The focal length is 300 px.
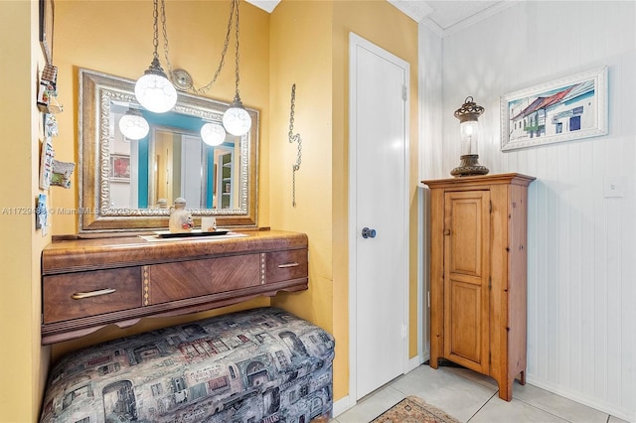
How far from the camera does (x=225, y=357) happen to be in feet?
4.60

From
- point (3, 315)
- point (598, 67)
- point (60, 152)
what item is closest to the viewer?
point (3, 315)

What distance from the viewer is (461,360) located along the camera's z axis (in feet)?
7.09

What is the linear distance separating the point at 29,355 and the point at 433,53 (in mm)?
3084

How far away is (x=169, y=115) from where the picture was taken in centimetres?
188

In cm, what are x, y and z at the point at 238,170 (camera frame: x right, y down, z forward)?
(-56, -29, 215)

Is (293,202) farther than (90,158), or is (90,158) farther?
(293,202)

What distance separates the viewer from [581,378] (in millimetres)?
1921

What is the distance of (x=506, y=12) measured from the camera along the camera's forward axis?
2258 millimetres

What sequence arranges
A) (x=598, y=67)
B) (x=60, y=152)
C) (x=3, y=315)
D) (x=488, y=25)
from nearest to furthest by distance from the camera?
(x=3, y=315) → (x=60, y=152) → (x=598, y=67) → (x=488, y=25)

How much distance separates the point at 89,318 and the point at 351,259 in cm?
133

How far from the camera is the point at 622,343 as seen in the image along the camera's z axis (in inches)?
69.9

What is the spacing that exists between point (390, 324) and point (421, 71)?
198 cm

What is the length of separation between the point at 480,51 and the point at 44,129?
112 inches

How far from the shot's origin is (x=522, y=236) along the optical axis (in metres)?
2.08

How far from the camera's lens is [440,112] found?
8.64 ft

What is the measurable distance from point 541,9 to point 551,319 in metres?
2.13

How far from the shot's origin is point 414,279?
2355 millimetres

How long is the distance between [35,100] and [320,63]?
1.39 meters

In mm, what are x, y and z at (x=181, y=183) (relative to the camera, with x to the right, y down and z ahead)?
(-869, -180, 1920)

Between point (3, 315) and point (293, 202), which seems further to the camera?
point (293, 202)

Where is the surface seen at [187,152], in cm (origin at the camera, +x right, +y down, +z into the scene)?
(-84, -38, 195)
